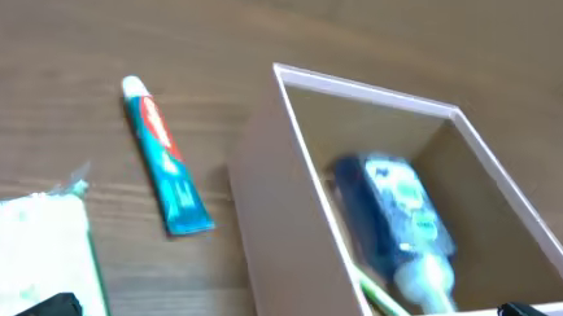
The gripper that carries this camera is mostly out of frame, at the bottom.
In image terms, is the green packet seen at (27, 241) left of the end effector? Yes.
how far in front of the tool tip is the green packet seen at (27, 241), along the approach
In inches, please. 4.0
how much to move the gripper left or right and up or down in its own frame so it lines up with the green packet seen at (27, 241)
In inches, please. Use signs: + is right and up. [-5.2, -2.2]
